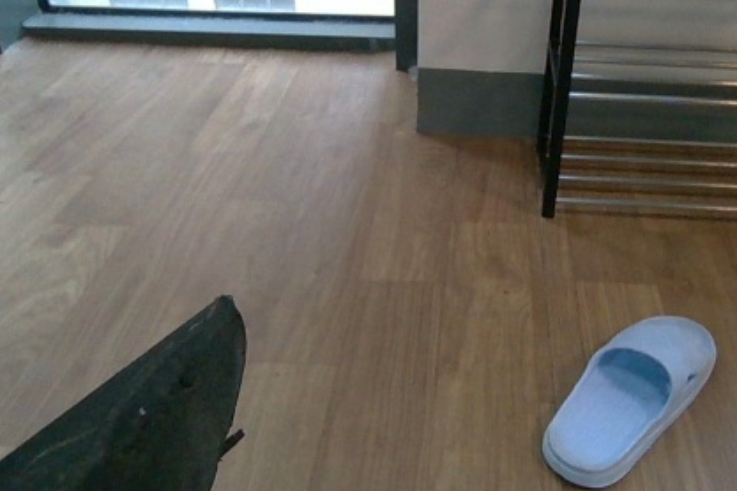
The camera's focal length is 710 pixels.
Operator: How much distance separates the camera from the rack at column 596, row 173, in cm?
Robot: 107 cm
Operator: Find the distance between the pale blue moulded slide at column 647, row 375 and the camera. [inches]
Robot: 28 in
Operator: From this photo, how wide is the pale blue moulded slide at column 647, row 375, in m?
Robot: 0.09 m
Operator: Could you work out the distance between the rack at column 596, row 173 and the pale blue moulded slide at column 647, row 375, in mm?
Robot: 411 mm
